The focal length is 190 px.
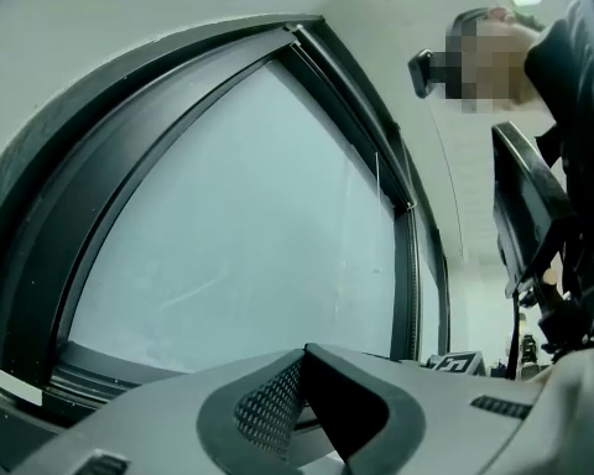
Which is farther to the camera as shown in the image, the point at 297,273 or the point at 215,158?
the point at 297,273

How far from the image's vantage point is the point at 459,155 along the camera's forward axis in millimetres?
1492

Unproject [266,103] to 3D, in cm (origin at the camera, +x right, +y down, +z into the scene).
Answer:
(-6.7, -29.5, 36.7)

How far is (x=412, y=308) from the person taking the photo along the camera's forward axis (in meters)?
0.581

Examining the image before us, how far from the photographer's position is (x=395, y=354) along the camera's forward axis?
0.529 meters

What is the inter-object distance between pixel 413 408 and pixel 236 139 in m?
0.363

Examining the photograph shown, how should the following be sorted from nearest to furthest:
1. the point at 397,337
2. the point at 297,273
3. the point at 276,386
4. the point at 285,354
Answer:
the point at 276,386, the point at 285,354, the point at 297,273, the point at 397,337

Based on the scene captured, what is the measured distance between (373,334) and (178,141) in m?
0.622

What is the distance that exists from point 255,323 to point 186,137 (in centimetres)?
27.8

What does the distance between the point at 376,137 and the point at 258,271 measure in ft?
2.084

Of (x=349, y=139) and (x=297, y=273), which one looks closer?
(x=297, y=273)

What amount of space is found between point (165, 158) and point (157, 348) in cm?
22.2

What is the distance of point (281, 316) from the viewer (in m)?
0.275

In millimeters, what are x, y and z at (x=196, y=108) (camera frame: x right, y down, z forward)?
(-107, -140, 168)

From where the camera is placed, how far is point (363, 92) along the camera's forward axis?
1.140 m

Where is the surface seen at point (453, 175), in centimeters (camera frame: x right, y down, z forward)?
(173.4, -74.9, 168.9)

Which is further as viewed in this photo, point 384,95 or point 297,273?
point 384,95

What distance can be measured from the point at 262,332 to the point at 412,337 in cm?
57.4

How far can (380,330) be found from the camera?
1.694 ft

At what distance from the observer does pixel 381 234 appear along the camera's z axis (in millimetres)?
669

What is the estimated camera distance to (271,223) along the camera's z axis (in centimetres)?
30.5

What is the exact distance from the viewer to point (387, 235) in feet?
2.371

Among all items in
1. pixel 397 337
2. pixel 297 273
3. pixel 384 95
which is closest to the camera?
pixel 297 273
